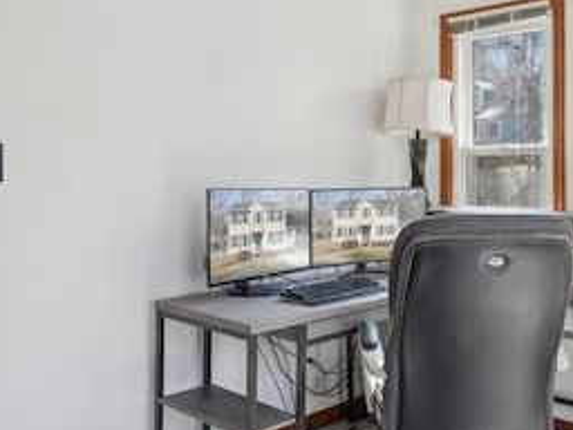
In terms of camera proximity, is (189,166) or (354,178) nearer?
(189,166)

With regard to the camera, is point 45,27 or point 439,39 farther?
point 439,39

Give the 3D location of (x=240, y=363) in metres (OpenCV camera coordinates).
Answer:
(-0.18, 0.64, 3.02)

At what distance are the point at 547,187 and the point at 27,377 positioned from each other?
2.30 meters

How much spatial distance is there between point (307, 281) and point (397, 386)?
0.93 m

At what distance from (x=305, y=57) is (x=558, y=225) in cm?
170

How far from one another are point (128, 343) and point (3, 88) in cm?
100

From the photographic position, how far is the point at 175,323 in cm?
278

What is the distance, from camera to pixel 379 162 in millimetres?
3584

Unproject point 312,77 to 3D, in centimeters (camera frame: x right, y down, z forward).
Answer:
(14, -66, 324)

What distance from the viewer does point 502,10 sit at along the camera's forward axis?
10.4 feet

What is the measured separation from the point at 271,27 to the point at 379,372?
165cm

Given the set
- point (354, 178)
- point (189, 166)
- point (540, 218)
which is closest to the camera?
point (540, 218)

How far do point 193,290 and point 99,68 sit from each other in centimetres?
93

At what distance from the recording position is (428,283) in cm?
184

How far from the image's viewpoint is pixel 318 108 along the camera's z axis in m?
3.28

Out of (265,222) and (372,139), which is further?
(372,139)

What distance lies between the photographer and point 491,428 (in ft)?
6.39

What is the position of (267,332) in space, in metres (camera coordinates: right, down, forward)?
(-0.05, 0.37, 2.20)

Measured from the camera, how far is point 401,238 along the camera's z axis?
6.00 ft

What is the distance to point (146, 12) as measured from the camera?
8.68 feet

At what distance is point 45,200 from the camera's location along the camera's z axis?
2.43 meters

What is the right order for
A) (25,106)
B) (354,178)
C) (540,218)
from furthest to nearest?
(354,178), (25,106), (540,218)
